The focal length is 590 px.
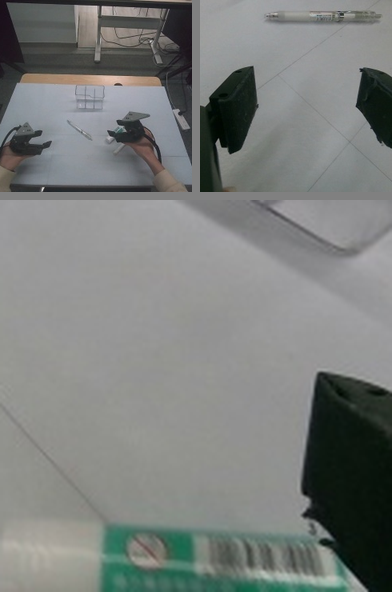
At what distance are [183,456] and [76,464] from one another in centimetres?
3.4

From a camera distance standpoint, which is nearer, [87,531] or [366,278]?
[87,531]

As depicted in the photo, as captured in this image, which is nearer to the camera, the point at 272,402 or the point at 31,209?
the point at 272,402

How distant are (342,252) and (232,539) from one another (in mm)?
142

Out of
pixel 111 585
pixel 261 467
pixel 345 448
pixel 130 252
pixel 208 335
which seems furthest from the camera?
pixel 130 252

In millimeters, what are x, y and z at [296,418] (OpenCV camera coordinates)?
(31, 7, 197)

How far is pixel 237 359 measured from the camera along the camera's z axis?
0.684 ft

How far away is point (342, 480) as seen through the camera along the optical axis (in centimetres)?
9.7

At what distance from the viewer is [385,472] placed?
0.087 metres

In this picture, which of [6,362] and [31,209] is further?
[31,209]

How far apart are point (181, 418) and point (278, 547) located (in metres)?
0.059

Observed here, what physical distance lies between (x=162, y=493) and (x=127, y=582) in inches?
1.66

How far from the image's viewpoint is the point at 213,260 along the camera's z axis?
23.6 centimetres

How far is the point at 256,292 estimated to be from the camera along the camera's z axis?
228 mm

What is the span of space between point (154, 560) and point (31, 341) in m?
0.100

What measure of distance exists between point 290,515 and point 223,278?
3.79 inches

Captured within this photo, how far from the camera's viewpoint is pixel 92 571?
13.8 centimetres

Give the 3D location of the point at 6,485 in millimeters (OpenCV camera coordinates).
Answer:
(-58, 28, 172)

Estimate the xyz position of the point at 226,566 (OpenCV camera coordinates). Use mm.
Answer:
(7, 40, 142)

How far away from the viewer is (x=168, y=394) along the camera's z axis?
197 mm

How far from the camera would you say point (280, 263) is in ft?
0.780

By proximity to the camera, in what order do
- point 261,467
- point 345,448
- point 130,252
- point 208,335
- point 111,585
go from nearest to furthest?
point 345,448 < point 111,585 < point 261,467 < point 208,335 < point 130,252

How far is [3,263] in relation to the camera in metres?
0.225
